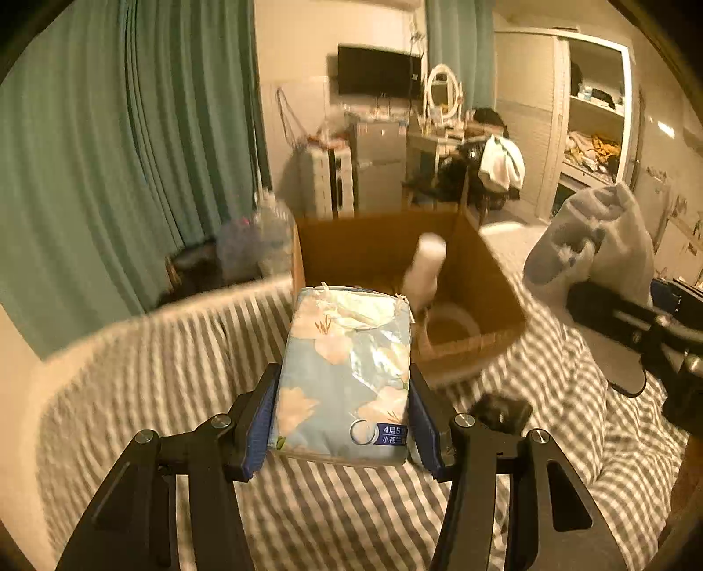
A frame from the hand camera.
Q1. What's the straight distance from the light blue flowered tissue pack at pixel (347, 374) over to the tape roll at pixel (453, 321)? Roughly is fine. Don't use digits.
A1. Twenty-four centimetres

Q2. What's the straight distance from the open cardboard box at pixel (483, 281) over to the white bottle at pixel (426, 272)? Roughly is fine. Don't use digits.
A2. Six centimetres

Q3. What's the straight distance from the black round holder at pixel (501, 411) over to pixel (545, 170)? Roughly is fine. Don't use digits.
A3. Two hundred fifty-two centimetres

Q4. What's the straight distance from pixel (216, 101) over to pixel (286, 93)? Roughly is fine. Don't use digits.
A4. Forty-seven centimetres

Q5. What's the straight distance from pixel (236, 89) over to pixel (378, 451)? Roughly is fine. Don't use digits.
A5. Two hundred centimetres

